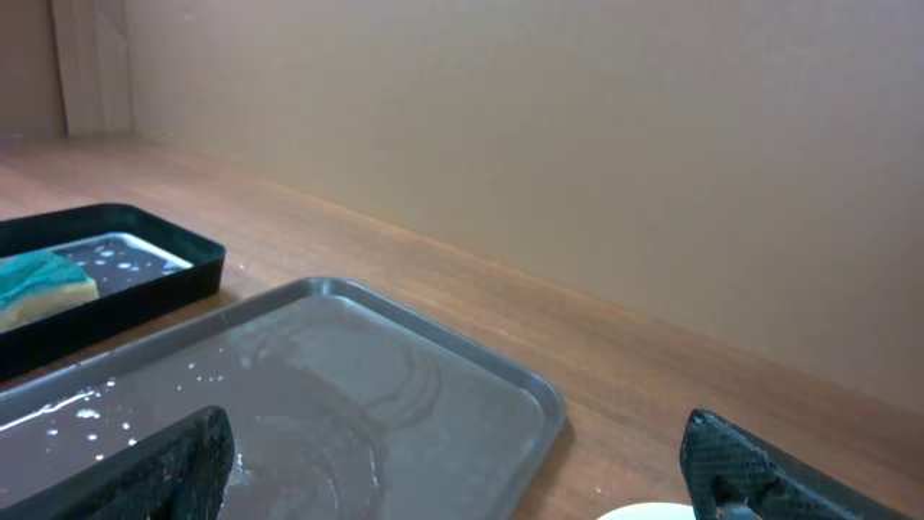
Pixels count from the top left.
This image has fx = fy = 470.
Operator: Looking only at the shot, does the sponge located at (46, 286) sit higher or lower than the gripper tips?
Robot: higher
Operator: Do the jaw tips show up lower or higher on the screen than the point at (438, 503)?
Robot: higher
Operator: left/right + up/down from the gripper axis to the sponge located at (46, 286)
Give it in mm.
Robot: 339 mm left / 108 mm down
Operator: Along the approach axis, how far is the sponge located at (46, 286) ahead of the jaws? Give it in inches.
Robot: approx. 10.3 in
